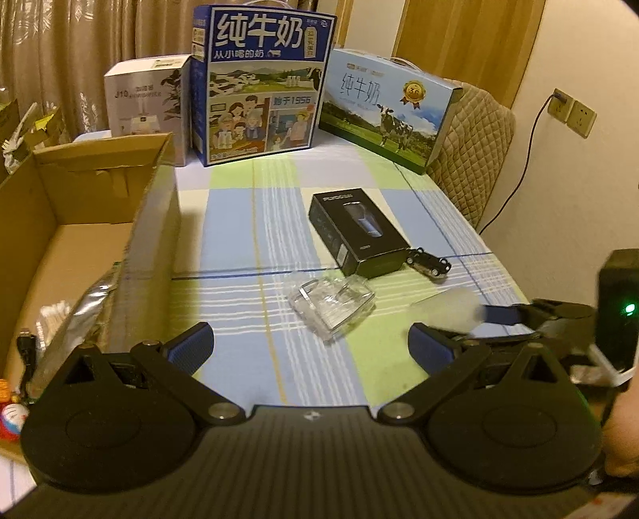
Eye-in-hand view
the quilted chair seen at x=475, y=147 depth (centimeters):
77
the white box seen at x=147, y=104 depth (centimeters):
37
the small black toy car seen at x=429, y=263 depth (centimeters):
37
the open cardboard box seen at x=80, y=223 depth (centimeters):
33
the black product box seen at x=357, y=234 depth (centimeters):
35
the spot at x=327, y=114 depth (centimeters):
64
